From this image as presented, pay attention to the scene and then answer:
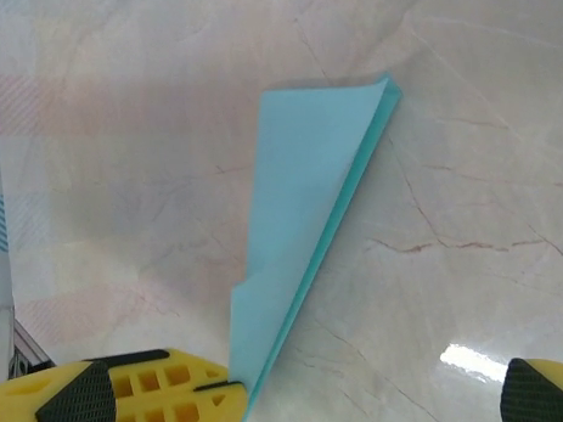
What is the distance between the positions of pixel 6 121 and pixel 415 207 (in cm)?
59.9

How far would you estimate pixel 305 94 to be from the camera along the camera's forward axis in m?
0.209

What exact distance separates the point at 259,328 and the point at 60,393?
16.4 centimetres

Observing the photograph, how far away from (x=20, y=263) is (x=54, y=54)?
0.320 meters

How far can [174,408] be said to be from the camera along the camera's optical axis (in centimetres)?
19.6

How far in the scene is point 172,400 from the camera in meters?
0.198

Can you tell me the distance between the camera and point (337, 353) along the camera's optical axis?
214 mm

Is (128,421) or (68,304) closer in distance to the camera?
(128,421)

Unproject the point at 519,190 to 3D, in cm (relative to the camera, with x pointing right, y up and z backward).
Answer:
(7.4, 0.6, -14.4)

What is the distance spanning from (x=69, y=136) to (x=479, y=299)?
39.7 cm

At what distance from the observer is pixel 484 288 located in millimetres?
157

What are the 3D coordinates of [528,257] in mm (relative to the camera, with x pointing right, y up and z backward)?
(77, -14, -145)

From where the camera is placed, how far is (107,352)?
434 millimetres

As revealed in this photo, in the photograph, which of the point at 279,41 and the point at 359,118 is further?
the point at 279,41

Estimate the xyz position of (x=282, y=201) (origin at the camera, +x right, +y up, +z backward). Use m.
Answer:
(0.001, 0.005, -0.229)

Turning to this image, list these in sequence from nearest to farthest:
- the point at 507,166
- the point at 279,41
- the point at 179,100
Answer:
1. the point at 507,166
2. the point at 279,41
3. the point at 179,100

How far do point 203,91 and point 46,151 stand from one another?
0.303 metres

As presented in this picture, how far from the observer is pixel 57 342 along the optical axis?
21.81 inches

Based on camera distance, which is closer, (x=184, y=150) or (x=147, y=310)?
(x=184, y=150)

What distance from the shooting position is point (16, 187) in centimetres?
61.2

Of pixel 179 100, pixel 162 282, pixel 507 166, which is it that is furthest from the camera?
pixel 162 282

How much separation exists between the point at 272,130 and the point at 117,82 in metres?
0.179

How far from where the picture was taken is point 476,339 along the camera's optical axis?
0.162 meters
